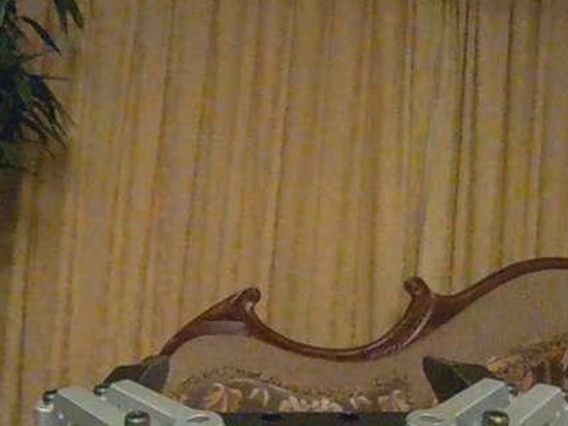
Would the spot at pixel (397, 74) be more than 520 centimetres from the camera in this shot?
Nope.

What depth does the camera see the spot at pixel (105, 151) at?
231 centimetres.

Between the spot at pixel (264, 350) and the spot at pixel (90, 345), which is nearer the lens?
The spot at pixel (264, 350).

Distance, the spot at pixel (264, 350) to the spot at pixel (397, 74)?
135 centimetres.

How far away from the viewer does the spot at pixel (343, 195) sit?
234 centimetres.

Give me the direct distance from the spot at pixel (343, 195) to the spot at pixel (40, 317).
141 centimetres.

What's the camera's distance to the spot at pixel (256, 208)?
232 centimetres.

